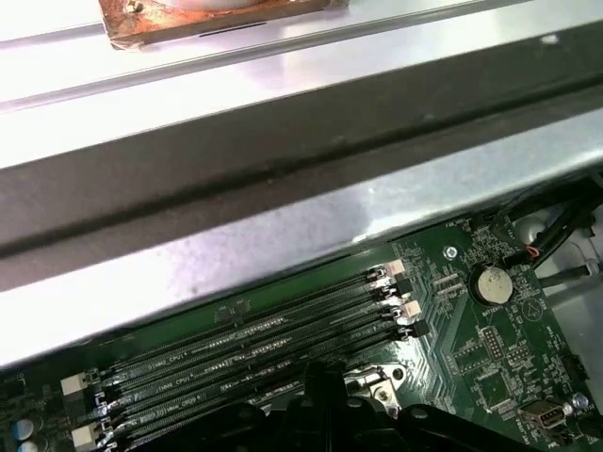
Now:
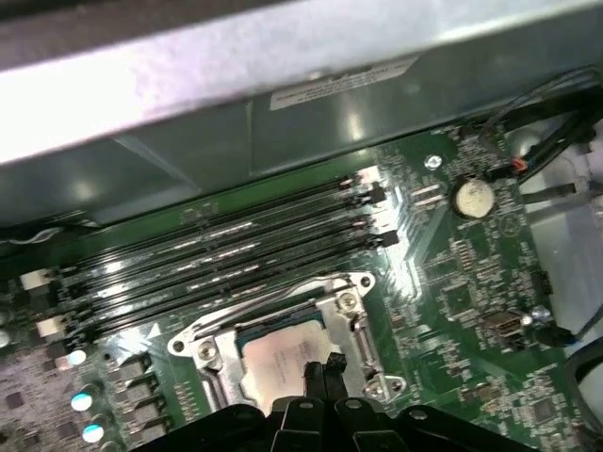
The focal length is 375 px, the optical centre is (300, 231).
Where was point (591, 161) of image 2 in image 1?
[596, 244]
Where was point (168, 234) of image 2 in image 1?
[202, 332]
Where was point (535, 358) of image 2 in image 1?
[585, 451]
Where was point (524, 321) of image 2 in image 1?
[566, 410]
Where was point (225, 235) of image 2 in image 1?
[258, 332]
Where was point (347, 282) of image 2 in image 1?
[380, 376]
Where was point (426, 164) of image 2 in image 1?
[444, 254]
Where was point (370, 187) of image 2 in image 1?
[396, 279]
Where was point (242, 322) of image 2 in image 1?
hidden
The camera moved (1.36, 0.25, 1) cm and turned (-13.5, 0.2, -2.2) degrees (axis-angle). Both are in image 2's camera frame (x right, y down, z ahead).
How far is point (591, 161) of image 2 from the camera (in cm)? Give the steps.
Same point in image 1: (596, 244)
Lens distortion: small
Without the rotation = (596, 244) rotated by (13.5, -0.2, 2.2) degrees = (600, 166)
Shift in x = 600 - 591 = 9 px, too small to triangulate
Depth by eye ≈ 22.1 cm
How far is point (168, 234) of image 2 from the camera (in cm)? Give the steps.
Same point in image 1: (202, 332)
Lens distortion: small
Without the rotation = (202, 332) rotated by (13.5, -0.2, 2.2) degrees = (202, 238)
Shift in x = 202 - 168 = 34 px
Pixels from centre = 202 - 300 = -98 px
Depth = (focal length · move right - pixels from centre · move ahead) / shift = (375 · 1.36 - (-98) · 1) / 34 = (510 - (-98)) / 34 = 608 / 34 = 17.9 cm
